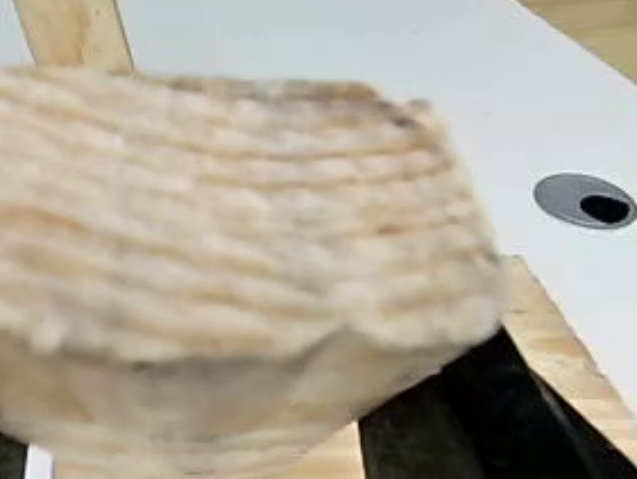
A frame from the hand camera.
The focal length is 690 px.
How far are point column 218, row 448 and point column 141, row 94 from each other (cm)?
3.9
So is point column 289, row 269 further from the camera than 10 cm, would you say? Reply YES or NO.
NO.
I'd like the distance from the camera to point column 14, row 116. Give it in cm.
5.7
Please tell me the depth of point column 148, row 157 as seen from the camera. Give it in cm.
5.9
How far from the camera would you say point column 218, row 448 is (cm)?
7.4
